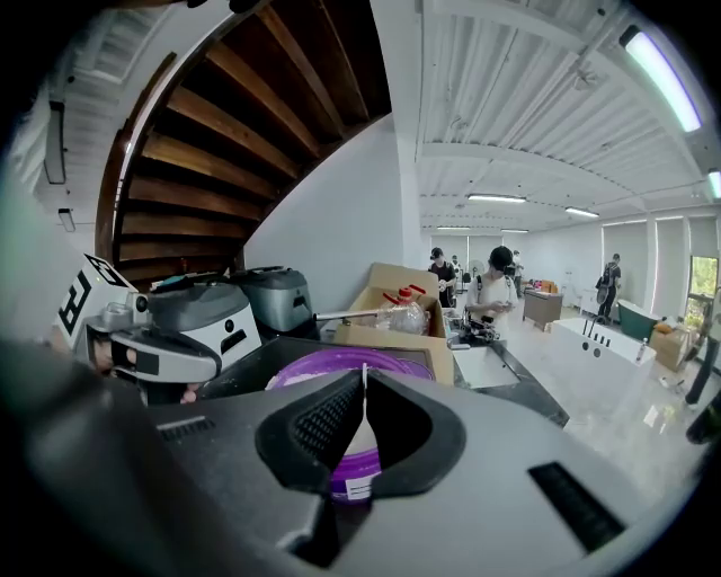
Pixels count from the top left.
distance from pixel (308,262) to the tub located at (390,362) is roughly 148 cm
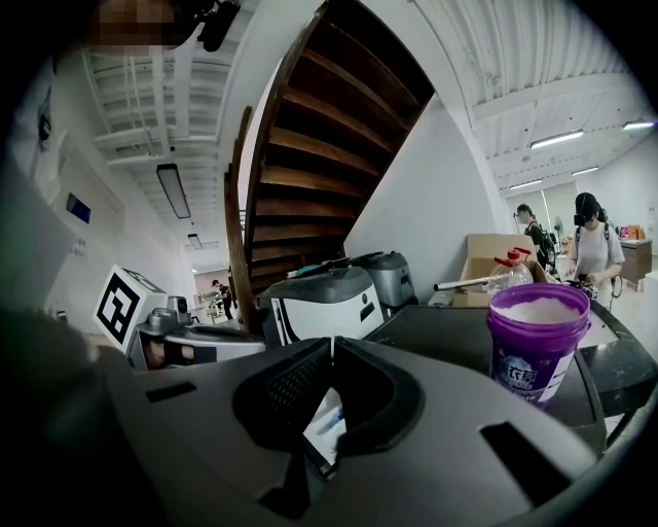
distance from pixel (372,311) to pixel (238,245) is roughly 138 cm
